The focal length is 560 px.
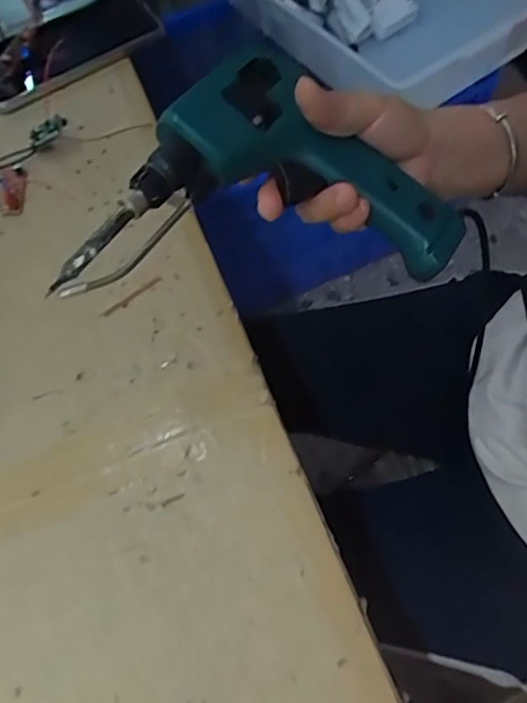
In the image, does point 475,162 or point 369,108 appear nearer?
point 369,108

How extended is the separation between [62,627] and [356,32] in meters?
1.008

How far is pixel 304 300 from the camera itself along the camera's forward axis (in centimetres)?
126.5

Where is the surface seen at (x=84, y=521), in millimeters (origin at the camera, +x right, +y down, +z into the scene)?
(-104, 99, 328)

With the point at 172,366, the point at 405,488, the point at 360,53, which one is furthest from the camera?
the point at 360,53

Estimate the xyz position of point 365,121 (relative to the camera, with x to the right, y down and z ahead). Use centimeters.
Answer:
(5.6, -12.7, 31.1)

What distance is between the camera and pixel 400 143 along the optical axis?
0.329 m

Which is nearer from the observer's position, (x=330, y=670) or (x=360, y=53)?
(x=330, y=670)

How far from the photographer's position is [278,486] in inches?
12.89

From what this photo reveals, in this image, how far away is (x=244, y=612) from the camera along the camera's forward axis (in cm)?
29.8

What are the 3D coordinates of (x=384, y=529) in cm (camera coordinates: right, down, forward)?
(11.8, 17.2, 54.3)

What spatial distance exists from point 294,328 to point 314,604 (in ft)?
1.124

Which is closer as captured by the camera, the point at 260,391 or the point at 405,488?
the point at 260,391

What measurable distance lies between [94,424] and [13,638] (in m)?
0.123

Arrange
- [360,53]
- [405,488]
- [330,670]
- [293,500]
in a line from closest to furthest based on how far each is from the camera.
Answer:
[330,670], [293,500], [405,488], [360,53]

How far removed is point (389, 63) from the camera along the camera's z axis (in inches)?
38.07

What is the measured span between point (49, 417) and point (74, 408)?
17mm

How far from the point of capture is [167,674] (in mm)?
289

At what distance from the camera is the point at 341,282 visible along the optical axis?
127.3 cm

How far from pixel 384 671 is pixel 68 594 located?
6.84 inches

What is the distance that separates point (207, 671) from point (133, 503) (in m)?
0.098

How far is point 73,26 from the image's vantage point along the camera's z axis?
0.495 metres

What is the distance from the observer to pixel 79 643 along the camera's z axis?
0.989 ft
